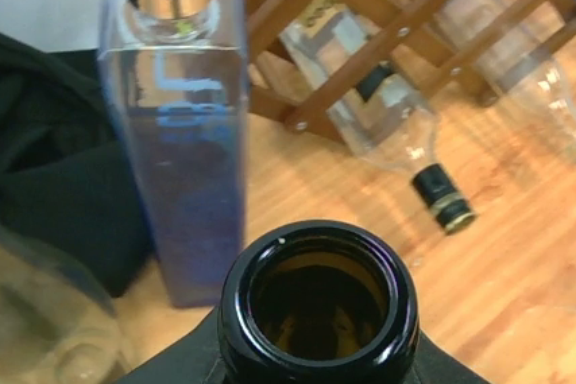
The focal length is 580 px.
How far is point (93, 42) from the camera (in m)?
0.579
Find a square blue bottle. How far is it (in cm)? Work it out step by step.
Pixel: (174, 35)
Edges: (109, 110), (246, 110)
Size in pixels = 246 - 109 = 137 px
Physical size ≈ 5.8 cm
Depth = focal length × physical size / size in pixels = 580 × 5.8 / 137 = 24.6 cm
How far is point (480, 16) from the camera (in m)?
0.526
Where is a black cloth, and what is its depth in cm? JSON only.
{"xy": [3, 103], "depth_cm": 45.3}
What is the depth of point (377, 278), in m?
0.094
